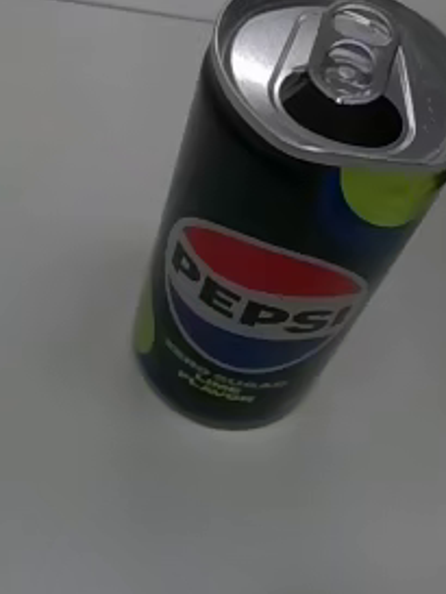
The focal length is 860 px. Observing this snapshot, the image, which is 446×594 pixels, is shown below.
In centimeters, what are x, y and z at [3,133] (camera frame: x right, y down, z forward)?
(-6.9, -5.2, 26.8)

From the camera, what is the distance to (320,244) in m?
0.160

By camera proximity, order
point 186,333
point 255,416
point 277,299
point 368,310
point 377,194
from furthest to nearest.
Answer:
point 368,310 → point 255,416 → point 186,333 → point 277,299 → point 377,194

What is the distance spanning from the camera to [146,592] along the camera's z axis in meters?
0.204

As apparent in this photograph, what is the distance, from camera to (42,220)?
0.253 metres

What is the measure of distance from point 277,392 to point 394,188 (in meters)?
0.078

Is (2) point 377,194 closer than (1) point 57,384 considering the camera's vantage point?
Yes

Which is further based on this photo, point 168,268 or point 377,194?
point 168,268

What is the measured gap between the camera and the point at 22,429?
0.218 meters

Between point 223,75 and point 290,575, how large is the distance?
125mm

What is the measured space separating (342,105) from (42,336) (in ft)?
0.377

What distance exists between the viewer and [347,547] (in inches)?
8.65

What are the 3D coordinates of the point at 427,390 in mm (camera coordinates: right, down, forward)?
(59, 27, 250)

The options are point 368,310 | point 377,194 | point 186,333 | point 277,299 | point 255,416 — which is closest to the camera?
point 377,194

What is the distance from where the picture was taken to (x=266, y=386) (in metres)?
0.207

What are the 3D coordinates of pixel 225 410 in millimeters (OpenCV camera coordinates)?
(1, 28, 219)

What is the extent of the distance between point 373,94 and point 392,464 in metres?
0.116

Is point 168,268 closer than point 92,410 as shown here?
Yes

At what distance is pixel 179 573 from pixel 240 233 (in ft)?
0.293

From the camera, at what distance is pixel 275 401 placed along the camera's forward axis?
0.715ft

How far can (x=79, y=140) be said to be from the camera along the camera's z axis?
0.893 ft

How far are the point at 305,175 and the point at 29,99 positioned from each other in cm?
15.8

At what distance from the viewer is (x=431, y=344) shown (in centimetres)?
25.9
